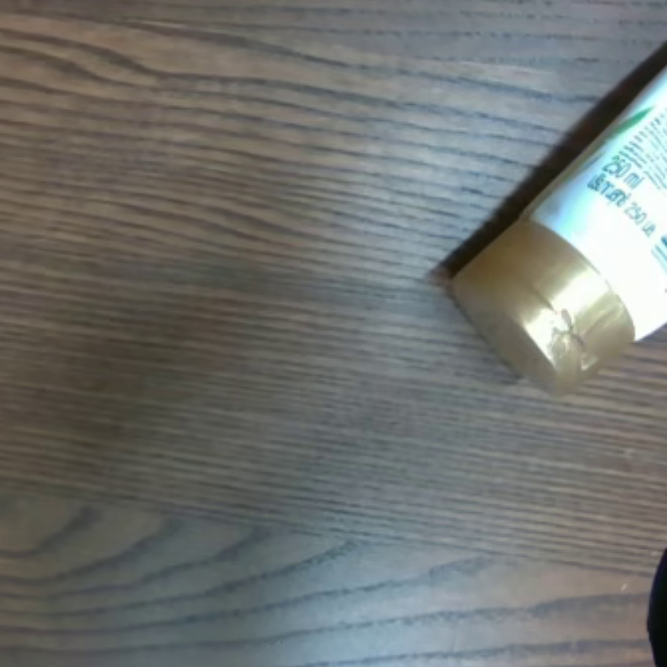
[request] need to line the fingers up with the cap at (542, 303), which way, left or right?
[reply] Easy: right.
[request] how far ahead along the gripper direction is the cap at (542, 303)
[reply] About 86 millimetres.
